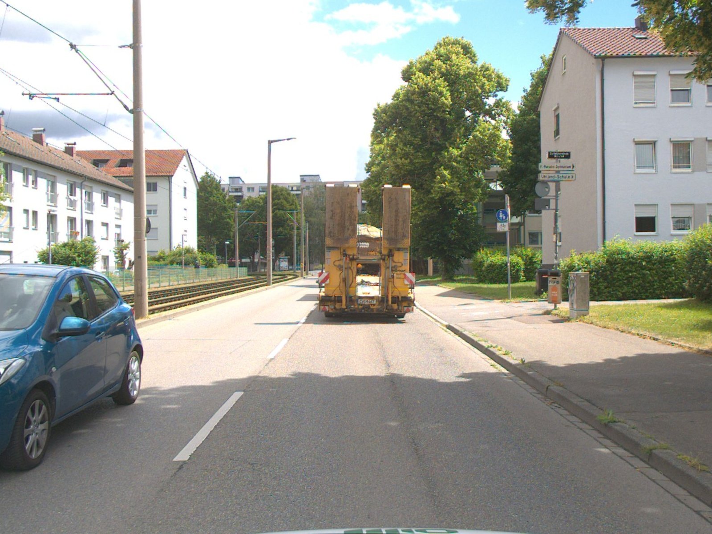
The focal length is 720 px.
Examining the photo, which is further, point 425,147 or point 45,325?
point 425,147

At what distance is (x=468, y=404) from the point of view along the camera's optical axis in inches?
312

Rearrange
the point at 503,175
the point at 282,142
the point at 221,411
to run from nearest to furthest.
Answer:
the point at 221,411 < the point at 282,142 < the point at 503,175

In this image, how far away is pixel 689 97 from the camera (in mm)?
29824

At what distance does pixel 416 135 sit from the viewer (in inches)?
1962

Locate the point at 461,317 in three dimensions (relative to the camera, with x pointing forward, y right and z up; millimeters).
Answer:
(20243, 2967, -1367)

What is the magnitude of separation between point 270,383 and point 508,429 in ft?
11.4

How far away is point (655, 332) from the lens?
1300 cm

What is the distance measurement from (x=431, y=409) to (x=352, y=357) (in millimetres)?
4342

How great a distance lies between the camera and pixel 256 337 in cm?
1505

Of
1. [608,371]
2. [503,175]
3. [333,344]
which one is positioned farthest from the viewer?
[503,175]

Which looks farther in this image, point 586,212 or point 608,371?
point 586,212

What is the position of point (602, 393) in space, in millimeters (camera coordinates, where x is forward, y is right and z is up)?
(7856, 2699, -1322)

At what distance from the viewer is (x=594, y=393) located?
798 cm

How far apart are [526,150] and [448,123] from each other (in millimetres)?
6041

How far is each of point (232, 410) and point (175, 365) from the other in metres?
3.64

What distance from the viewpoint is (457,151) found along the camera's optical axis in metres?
48.1

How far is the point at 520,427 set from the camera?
6816 mm

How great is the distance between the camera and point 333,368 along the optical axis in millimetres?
10505

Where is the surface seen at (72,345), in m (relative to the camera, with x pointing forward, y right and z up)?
(6.07, -2.38, -0.63)

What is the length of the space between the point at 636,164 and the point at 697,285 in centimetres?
1274

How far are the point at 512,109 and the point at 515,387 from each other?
44.7 m

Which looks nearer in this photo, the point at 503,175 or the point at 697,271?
the point at 697,271
